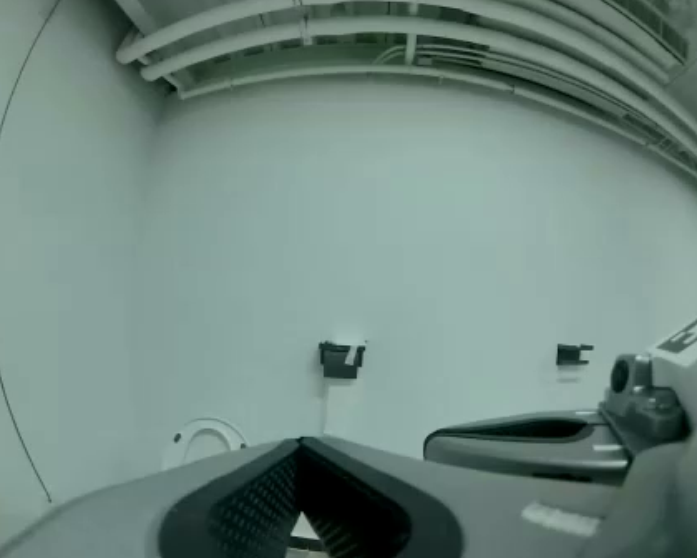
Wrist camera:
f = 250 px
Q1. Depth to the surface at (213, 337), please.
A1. 977 millimeters

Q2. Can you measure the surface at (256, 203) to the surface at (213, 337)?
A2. 652 millimeters

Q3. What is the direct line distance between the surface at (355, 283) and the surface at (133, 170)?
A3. 1280 millimeters

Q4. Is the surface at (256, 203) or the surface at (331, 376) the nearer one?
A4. the surface at (331, 376)

